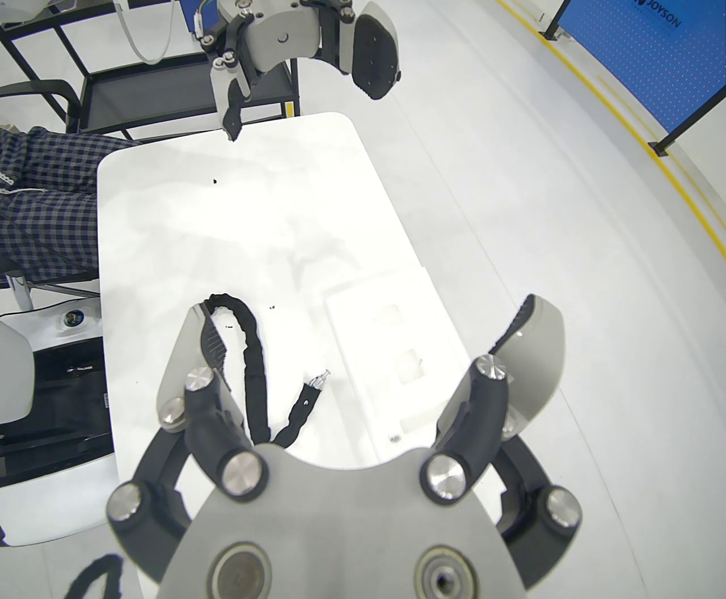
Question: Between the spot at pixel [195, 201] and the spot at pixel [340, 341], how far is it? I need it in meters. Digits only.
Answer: 0.426

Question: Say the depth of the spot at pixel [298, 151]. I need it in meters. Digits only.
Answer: 0.642

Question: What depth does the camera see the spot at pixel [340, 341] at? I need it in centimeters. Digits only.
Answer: 45.9

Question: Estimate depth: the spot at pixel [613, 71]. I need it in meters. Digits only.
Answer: 2.038

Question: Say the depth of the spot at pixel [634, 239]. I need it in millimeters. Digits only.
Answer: 1505

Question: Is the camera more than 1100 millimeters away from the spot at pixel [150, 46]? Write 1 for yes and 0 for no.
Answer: 1

